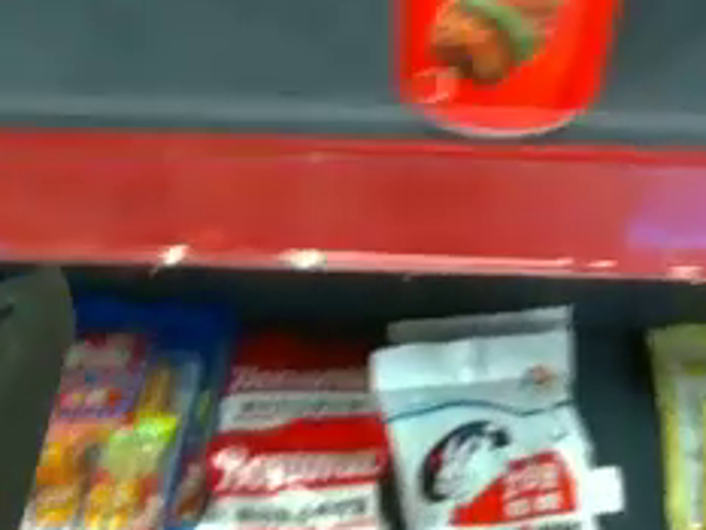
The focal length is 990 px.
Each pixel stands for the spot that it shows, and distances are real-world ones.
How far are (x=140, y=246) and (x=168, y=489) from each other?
14.92 inches

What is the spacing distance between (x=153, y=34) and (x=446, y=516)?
0.392m

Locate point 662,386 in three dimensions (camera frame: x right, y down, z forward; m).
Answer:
(0.226, 0.091, 0.730)

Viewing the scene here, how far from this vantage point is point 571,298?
76.1 cm

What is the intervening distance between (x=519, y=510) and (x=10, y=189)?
42.1 centimetres

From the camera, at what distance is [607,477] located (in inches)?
25.76

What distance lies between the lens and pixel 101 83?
0.324m

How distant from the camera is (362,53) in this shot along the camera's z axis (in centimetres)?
33.2

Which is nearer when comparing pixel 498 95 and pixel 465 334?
pixel 498 95

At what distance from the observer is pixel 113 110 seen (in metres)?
0.312

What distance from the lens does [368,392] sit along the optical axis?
27.69 inches

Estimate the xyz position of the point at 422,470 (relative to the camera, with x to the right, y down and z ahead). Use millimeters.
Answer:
(44, 136, 644)

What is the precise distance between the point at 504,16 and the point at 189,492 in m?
0.477

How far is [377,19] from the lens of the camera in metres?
0.348

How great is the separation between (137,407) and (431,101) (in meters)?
0.459

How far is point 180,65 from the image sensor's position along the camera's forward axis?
1.086 feet

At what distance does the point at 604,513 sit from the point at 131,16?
0.464m

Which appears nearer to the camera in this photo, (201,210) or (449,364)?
(201,210)

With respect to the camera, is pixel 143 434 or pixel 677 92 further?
pixel 143 434

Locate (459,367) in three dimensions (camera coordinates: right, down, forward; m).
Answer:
(0.072, 0.073, 0.688)

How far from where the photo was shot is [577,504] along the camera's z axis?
2.078ft
